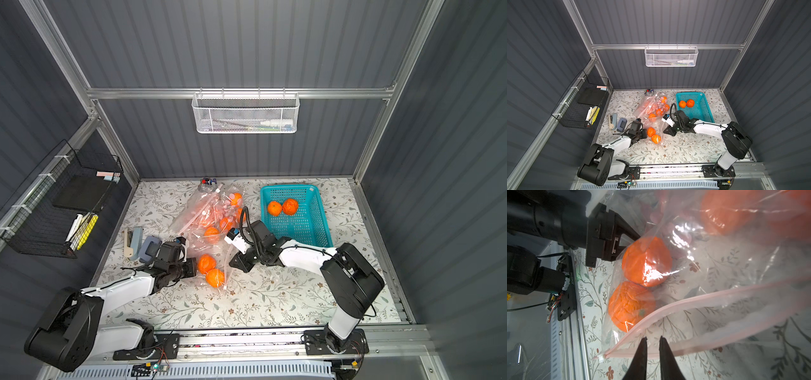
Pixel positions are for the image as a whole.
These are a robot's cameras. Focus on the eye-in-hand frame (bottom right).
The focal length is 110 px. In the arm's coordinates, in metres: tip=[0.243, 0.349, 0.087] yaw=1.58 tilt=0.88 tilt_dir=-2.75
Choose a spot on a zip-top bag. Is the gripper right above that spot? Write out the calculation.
Zip-top bag: at (721, 255)
Where the gripper would land: (675, 336)
Error right in the image ≈ 0.075 m
Error up in the image ≈ 0.103 m
Image right, in the arm's axes = (cos(yaw), sin(yaw)) = (cos(1.58), sin(1.58)) = (-0.009, 1.000)
Image up, in the arm's axes = (-sin(yaw), cos(yaw)) = (-1.000, -0.009)
Move = error right · image right + error up · image up = 0.075 · (-0.009, 1.000) + 0.103 · (-1.000, -0.009) = (-0.104, 0.074) m
New position = tip + move = (0.243, 0.349) + (-0.104, 0.074) = (0.139, 0.423) m
Length of the move = √((-0.104)² + 0.074²) = 0.128 m
Lined up (within 0.02 m)? 0.128 ≥ 0.02, so no
